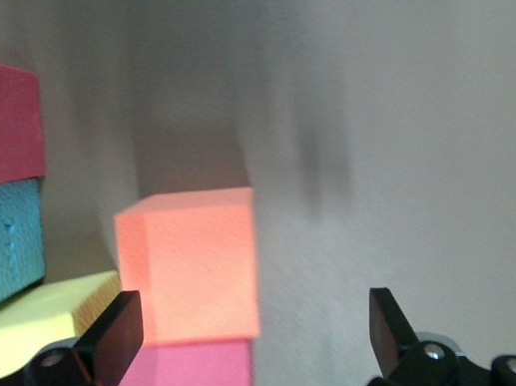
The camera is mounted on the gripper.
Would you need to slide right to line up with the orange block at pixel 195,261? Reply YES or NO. NO.
